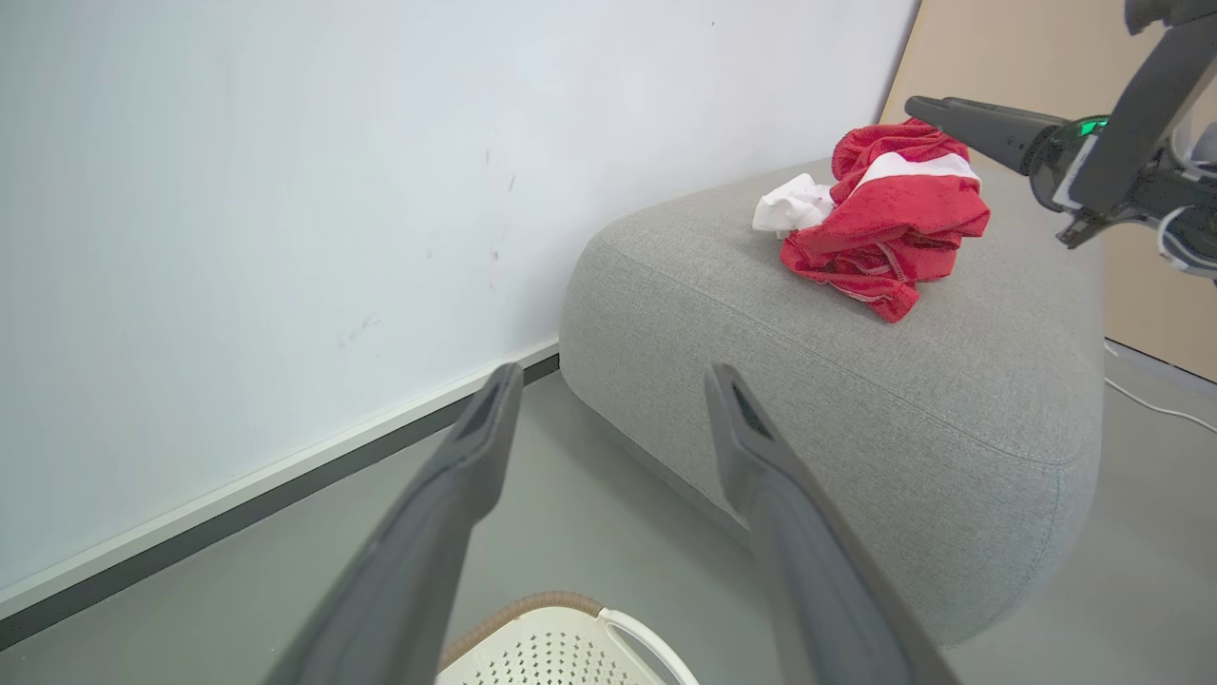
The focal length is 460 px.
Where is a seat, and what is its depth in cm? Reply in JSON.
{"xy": [855, 399], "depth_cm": 39.4}
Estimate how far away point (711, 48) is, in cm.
72.5
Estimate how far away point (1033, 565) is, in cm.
34.4
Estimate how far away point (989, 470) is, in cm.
34.4
